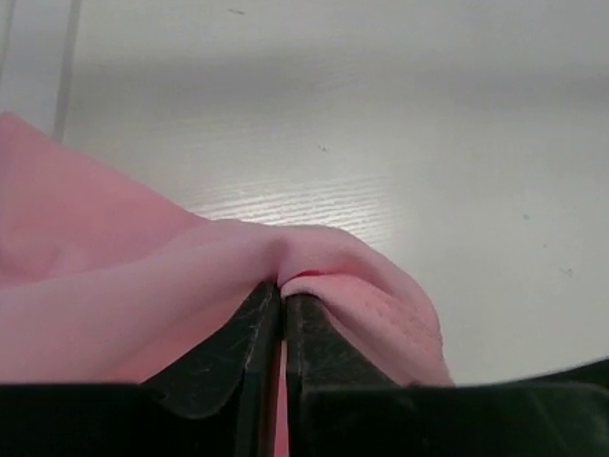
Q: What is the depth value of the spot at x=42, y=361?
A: 9.0 inches
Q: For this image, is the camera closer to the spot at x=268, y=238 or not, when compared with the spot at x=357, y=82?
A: yes
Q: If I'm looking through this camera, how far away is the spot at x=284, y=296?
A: 5.3 inches
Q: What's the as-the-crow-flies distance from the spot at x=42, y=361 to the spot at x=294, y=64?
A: 8.9 inches
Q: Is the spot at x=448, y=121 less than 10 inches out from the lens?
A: no
